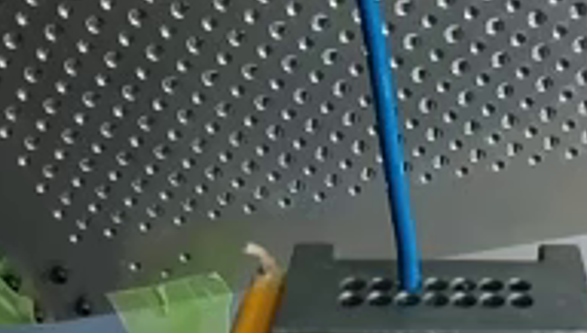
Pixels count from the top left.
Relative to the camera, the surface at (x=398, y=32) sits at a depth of 43.5 cm.
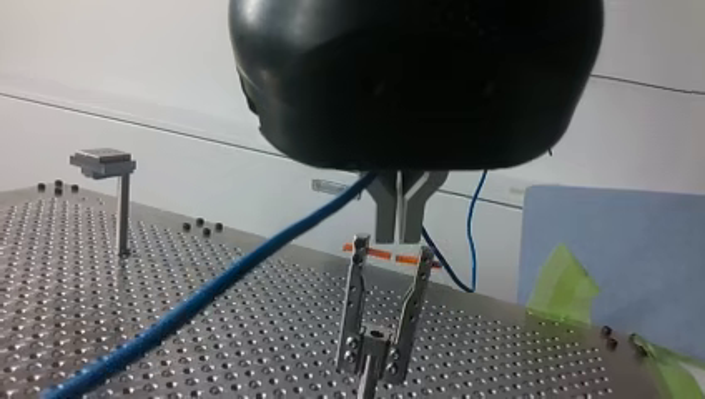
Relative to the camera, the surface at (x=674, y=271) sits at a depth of 76.6 cm.
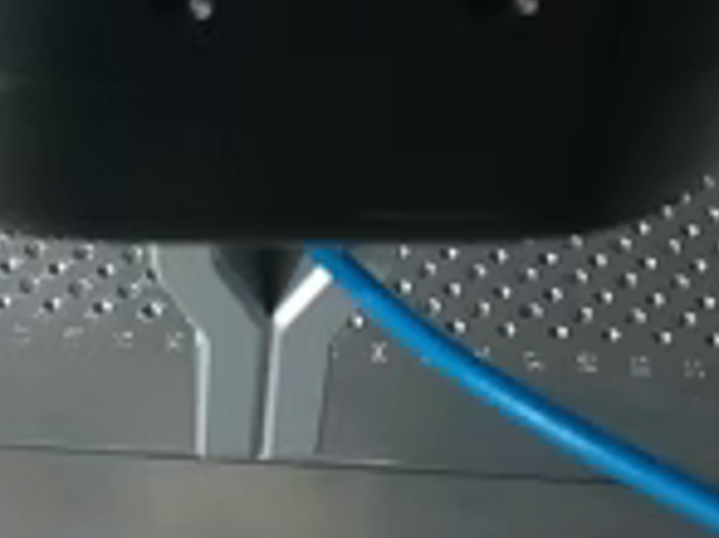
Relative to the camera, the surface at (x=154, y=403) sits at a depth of 55.0 cm.
